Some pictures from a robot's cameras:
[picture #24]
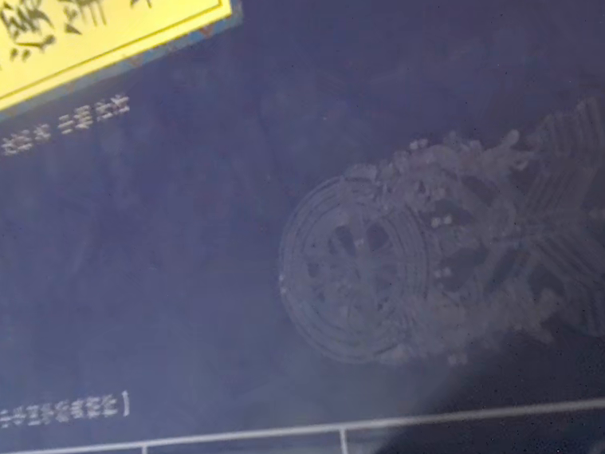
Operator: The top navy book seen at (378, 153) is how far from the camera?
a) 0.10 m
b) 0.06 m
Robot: a
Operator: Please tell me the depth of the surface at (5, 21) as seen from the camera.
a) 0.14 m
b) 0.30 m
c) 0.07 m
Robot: a
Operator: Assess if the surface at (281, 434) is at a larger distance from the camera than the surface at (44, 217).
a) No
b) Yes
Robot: a
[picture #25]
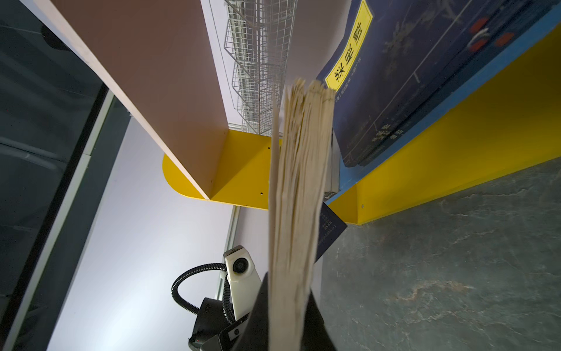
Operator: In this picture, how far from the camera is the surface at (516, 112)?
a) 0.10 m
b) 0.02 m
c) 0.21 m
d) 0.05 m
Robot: c
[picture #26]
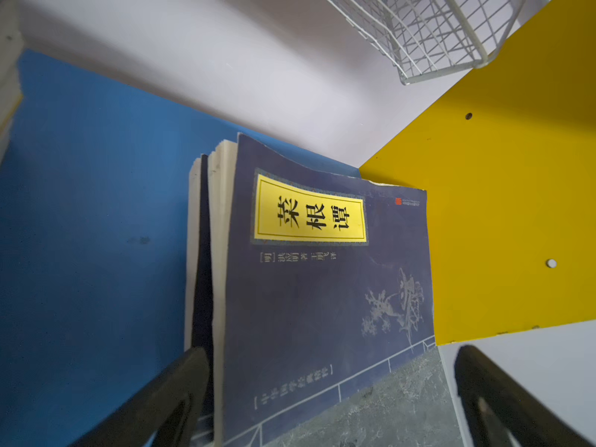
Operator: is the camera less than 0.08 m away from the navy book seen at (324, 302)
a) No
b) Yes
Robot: a
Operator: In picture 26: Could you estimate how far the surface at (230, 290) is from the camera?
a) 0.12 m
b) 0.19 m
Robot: a
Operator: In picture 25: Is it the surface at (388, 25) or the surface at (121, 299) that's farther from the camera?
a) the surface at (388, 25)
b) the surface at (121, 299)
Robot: b
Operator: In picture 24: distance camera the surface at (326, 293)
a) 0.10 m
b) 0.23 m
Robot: a
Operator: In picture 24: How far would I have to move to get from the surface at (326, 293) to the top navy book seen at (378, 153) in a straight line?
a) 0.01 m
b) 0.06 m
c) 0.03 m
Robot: c
